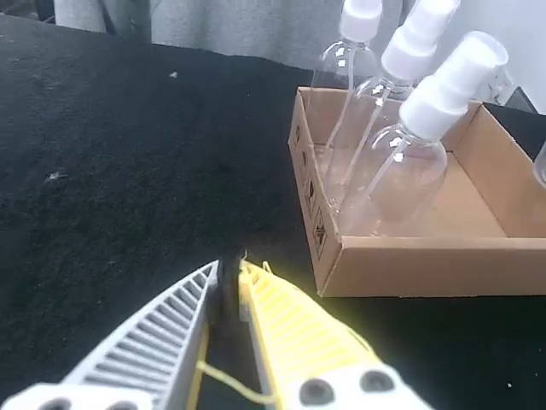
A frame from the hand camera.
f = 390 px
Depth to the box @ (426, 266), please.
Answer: Approximately 214 mm.
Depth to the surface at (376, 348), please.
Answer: Approximately 213 mm.
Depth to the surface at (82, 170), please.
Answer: Approximately 273 mm.
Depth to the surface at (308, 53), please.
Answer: Approximately 609 mm.
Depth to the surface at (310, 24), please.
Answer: Approximately 580 mm.
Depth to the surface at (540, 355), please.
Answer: Approximately 223 mm.
